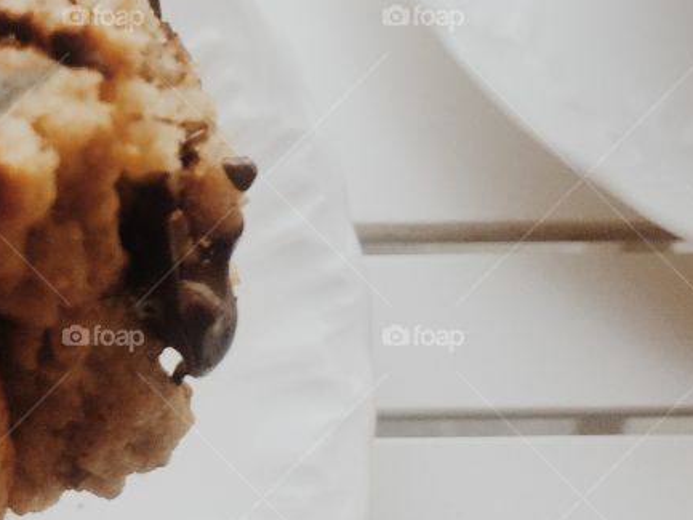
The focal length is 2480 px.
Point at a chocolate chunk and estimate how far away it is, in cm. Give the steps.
Location: (180, 277)
Edge pixels: (143, 184), (215, 367)
Apparent size = sqrt((215 - 143)**2 + (367 - 184)**2) = 197 px
Real size ~ 2.3 cm
Depth = focal length * real size / apparent size = 2480 * 2.3 / 197 = 29.0 cm
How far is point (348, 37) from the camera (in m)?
0.376
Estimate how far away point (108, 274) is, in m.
0.294
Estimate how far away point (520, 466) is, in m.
0.352
